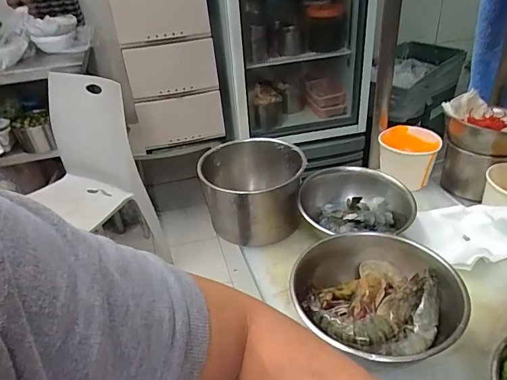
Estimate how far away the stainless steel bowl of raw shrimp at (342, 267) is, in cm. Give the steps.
Edge pixels: (290, 298), (470, 298)
True size ≈ 19.1 cm
Apparent size = 470 - 290 = 180 px
Focal length ≈ 410 px
Depth = focal length × true size / apparent size = 410 × 19.1 / 180 = 43.5 cm
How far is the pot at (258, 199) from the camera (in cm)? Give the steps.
Edge pixels: (196, 165), (306, 164)
True size ≈ 16.1 cm
Apparent size = √((306 - 196)² + (165 - 164)²) = 110 px
Depth = focal length × true size / apparent size = 410 × 16.1 / 110 = 60.0 cm
